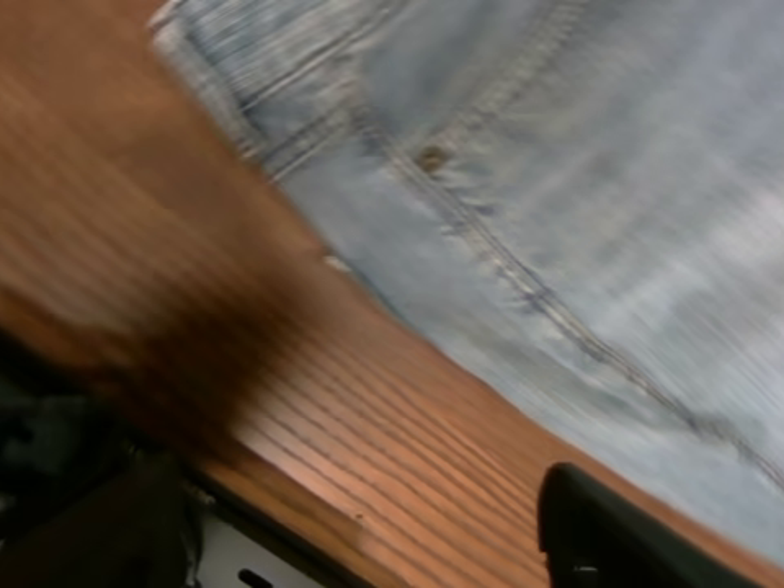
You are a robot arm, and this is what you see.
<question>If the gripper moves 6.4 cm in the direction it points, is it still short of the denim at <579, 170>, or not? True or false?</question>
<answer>True</answer>
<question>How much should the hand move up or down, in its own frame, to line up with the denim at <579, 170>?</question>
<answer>Up by 2.4 cm</answer>
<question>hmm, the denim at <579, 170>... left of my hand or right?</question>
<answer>Right</answer>
